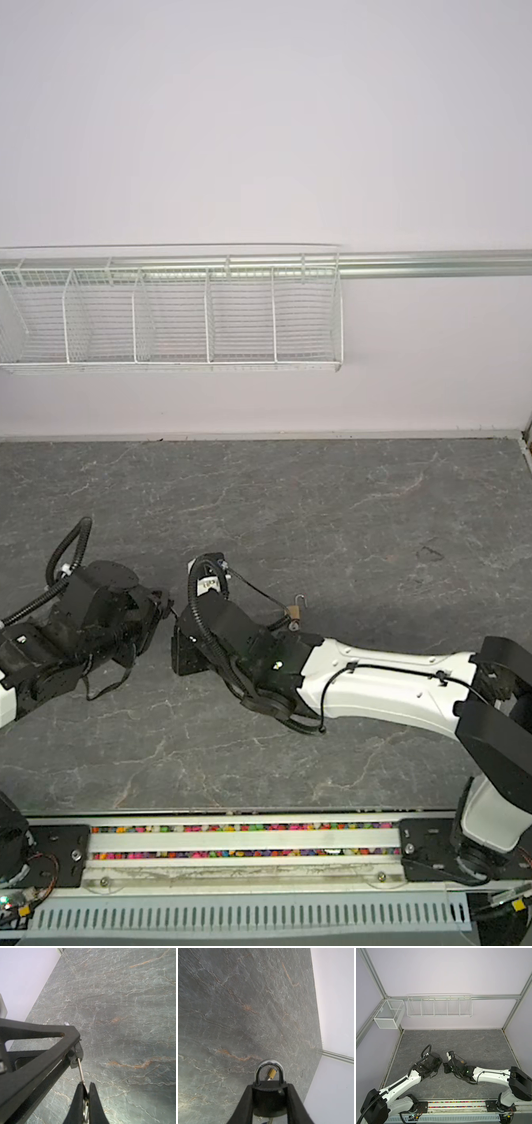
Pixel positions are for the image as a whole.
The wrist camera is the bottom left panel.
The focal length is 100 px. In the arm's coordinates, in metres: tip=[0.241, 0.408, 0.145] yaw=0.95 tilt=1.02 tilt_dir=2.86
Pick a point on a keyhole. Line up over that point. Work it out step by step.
Keyhole: pixel (75, 1060)
Where the gripper would land: (84, 1088)
Gap right in the picture ≈ -0.005 m
Gap up in the picture ≈ 0.025 m
Picture right, in the arm's axes = (cos(yaw), sin(yaw)) = (cos(0.95), sin(0.95)) = (0.582, 0.813)
Picture up, in the arm's axes = (-sin(yaw), cos(yaw)) = (-0.813, 0.582)
Move = gap right × picture right + gap up × picture up = -0.005 × (0.582, 0.813) + 0.025 × (-0.813, 0.582) = (-0.023, 0.010) m
Target = tip + move = (0.241, 0.408) + (-0.023, 0.010) = (0.218, 0.418) m
Length of the move = √((-0.023)² + 0.010²) = 0.025 m
Lined up before moving (within 0.02 m)? 0.025 ≥ 0.02, so no
